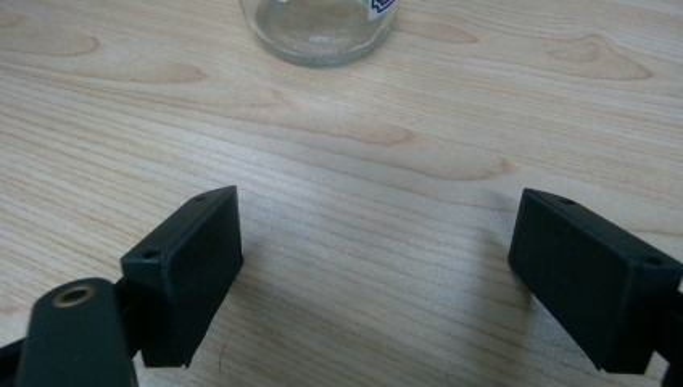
How far away from the viewer does the spot at (361,20) sit? Measure in millimeters.

approximately 126 mm

Depth of the spot at (646,307) from the viewer? Measure in millimeters.

approximately 60 mm

Depth of the spot at (416,236) from the viewer? Measure in millimeters.

approximately 106 mm

What is the distance between the camera and the spot at (419,166)? Measure in millimeters.

approximately 117 mm

Straight-line distance, the spot at (646,307) to the spot at (558,334)? Measure in millimeters.

approximately 38 mm

Compute the norm of the vector from the spot at (419,166) to the spot at (149,197). Measure in millimeters.

approximately 89 mm

Of the spot at (435,126) and the spot at (558,334), which is a longer way from the camera?

the spot at (435,126)

